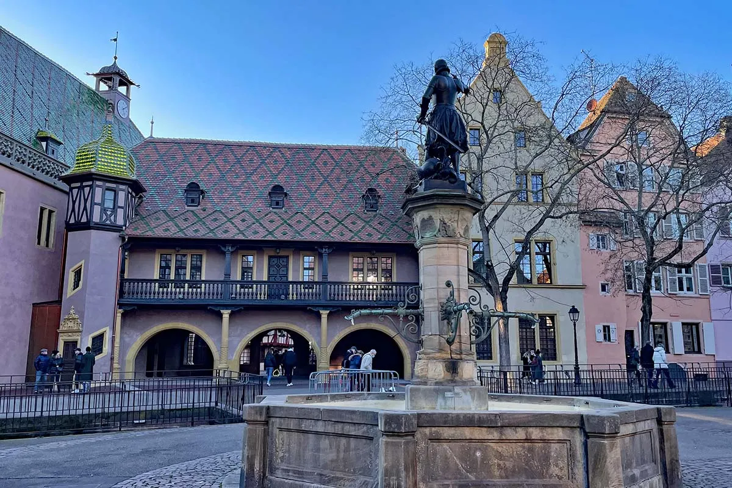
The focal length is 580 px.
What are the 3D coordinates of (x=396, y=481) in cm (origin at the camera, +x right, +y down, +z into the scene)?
(29, 224, 546)

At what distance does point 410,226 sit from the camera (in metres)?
27.7

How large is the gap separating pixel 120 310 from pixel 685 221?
29.3 m

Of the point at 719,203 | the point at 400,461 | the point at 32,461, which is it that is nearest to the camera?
the point at 400,461

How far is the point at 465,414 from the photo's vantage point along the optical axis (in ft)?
18.8

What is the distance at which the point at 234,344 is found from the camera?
26.3 metres

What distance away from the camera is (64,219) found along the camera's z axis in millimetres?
28000

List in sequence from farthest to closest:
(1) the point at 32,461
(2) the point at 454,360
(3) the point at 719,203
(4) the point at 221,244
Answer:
1. (4) the point at 221,244
2. (3) the point at 719,203
3. (1) the point at 32,461
4. (2) the point at 454,360

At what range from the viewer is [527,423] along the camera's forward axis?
18.8ft

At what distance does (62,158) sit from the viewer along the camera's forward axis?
2892 cm

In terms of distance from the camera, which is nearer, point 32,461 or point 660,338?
point 32,461

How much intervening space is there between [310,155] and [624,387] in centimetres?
2006

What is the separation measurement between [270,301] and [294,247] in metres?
2.87

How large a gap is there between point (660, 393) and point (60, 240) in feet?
85.4

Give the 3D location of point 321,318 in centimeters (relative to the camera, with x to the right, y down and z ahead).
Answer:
(-201, 336, 2630)

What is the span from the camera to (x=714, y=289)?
30.2 m

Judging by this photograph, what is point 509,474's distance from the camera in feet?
18.8

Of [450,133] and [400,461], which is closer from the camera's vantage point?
[400,461]

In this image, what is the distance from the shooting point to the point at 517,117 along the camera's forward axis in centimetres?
2250

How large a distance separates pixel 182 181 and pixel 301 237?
7345 millimetres

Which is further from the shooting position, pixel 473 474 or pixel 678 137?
pixel 678 137

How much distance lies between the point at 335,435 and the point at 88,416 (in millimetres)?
11047

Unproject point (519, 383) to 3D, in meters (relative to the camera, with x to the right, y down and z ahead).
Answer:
(4.59, 4.17, 17.34)
